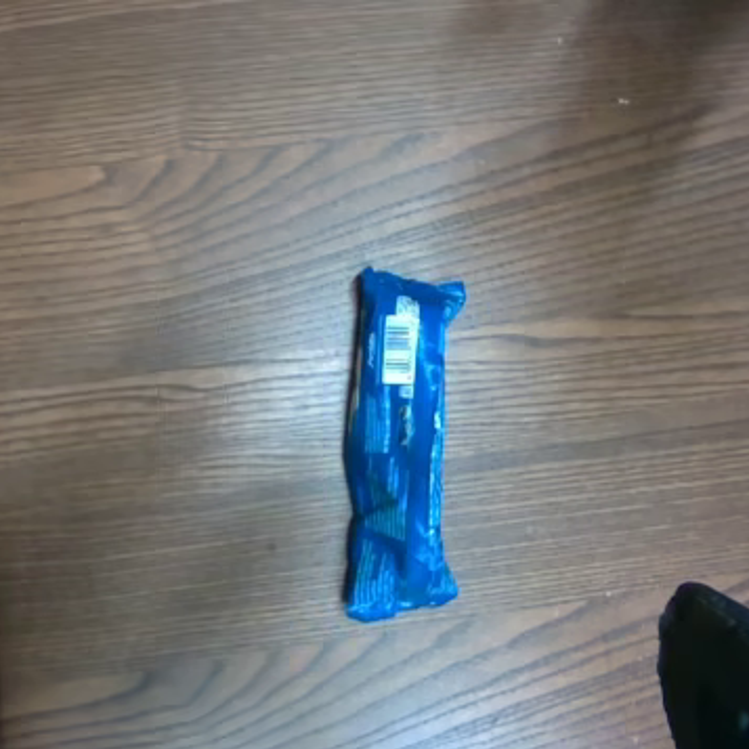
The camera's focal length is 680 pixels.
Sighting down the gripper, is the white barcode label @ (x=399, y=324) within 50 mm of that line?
no
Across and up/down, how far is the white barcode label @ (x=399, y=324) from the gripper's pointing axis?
58 mm right, 63 mm down
